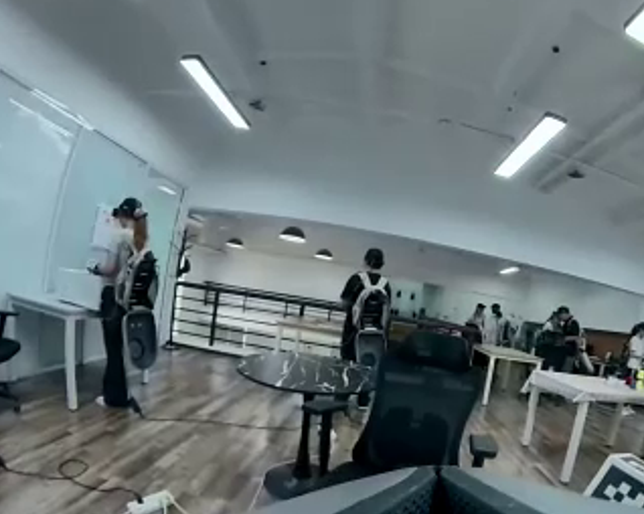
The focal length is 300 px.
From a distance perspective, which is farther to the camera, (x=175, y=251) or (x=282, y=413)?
(x=175, y=251)

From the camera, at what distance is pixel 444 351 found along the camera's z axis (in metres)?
1.417

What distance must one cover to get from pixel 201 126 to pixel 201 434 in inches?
201.31

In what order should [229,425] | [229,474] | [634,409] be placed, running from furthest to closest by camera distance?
[634,409] → [229,425] → [229,474]

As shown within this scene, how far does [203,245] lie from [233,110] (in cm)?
409.6

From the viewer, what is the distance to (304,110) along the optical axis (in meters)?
5.311

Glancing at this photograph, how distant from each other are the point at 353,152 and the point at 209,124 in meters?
2.594

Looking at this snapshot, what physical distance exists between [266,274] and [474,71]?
18.186 ft

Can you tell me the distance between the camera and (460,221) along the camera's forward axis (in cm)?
496.7

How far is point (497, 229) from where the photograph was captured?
190.51 inches

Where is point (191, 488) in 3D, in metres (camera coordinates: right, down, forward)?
(-0.865, 1.268, 1.526)

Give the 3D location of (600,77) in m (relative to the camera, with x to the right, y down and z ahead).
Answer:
(2.789, -2.229, 2.328)

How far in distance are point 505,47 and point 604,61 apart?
1.087 m

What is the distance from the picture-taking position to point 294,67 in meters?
4.367

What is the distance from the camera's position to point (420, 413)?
50.20 inches

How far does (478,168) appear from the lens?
5.028 metres

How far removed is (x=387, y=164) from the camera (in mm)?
5302

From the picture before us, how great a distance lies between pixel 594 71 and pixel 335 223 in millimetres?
4247

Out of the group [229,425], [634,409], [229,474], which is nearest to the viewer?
[229,474]

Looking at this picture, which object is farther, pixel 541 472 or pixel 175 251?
pixel 175 251

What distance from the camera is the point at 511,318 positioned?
19.014 ft

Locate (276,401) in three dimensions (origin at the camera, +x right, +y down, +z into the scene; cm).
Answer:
(-58.0, 157.6, 329.6)

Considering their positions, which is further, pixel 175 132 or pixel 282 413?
pixel 175 132
